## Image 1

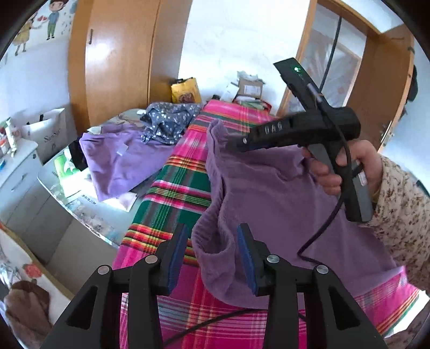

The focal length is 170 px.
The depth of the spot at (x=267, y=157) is 26.5 centimeters.
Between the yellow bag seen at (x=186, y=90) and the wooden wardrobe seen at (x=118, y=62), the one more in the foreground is the wooden wardrobe.
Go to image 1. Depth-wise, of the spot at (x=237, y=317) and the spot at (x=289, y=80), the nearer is the spot at (x=237, y=317).
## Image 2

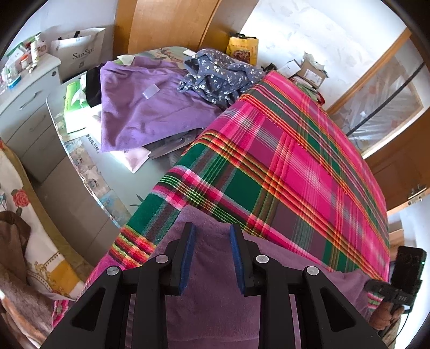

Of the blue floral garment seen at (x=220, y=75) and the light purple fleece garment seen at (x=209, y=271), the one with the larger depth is the blue floral garment.
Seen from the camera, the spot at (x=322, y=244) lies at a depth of 19.1 centimeters.
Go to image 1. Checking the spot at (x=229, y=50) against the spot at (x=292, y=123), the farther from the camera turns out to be the spot at (x=229, y=50).
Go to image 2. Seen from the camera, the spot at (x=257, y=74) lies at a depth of 30.7 centimeters.
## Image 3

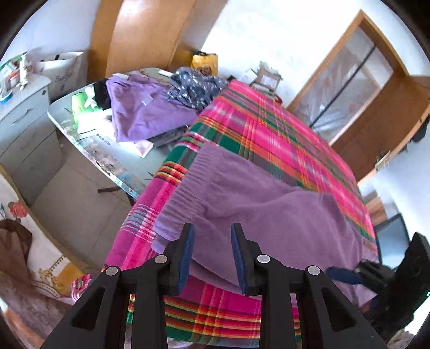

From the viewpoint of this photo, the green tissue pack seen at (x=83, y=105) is 26.6 centimeters away.
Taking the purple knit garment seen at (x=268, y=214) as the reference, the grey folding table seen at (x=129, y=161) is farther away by 12.8 centimeters.
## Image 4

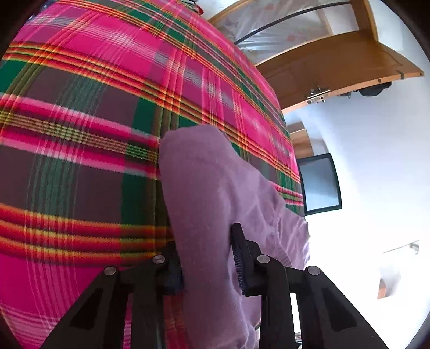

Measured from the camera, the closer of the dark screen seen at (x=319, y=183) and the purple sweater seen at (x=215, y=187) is the purple sweater.
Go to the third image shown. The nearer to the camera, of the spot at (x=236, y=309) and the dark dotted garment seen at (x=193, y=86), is the spot at (x=236, y=309).
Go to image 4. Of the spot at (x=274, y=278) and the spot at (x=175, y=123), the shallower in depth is the spot at (x=274, y=278).
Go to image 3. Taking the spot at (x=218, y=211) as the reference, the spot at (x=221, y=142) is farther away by 11.1 centimeters.
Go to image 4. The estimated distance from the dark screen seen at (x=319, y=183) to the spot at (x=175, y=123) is 122.9 centimeters.
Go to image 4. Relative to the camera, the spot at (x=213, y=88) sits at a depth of 22.9 centimeters.
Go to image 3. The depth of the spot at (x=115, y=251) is 12.4 centimeters.
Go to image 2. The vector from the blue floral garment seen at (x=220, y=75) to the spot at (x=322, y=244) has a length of 33.3 centimeters.
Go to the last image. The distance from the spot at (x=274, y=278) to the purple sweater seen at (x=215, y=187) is 6.8 centimeters.
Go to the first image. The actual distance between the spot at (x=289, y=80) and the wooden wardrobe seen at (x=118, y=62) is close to 98.1 centimeters.
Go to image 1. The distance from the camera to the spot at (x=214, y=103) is 54.5 centimeters.
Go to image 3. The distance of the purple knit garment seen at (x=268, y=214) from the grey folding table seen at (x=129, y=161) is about 29.1 centimeters.
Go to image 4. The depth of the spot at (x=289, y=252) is 29.1 centimeters.
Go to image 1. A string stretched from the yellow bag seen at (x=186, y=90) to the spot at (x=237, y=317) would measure 141.1 centimeters.
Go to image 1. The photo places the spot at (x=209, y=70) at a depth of 117.8 centimeters.
